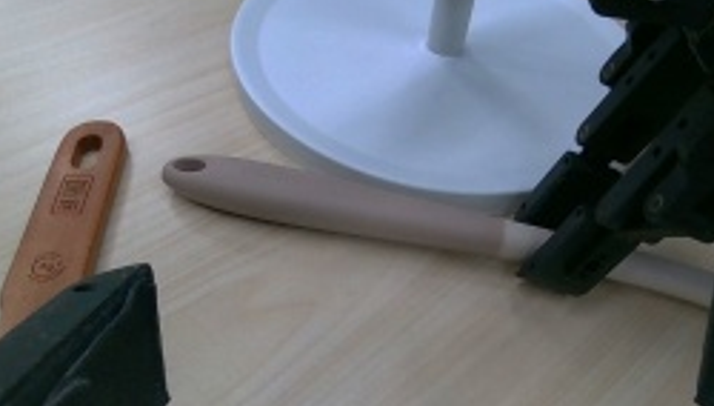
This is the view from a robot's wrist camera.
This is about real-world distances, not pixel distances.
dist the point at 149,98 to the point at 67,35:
6.5 cm.
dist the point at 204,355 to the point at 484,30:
22.1 cm.
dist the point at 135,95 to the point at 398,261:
14.5 cm.
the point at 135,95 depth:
28.5 cm.
